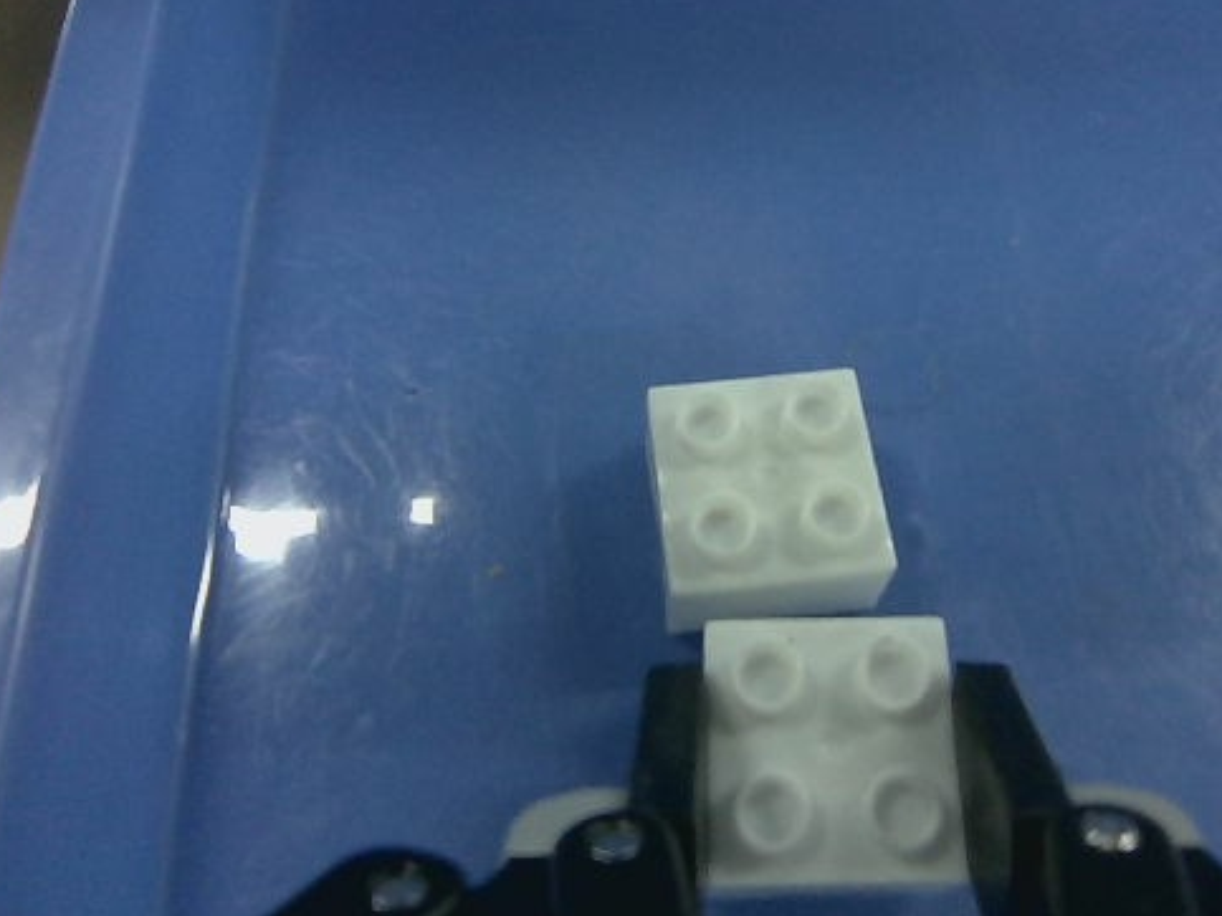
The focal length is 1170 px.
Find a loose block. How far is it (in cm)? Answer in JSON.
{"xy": [767, 494], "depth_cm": 16.8}
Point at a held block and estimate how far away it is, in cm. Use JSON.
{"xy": [831, 750], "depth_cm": 14.6}
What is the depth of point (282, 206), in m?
0.211
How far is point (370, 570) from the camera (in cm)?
17.8
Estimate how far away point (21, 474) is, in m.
0.152
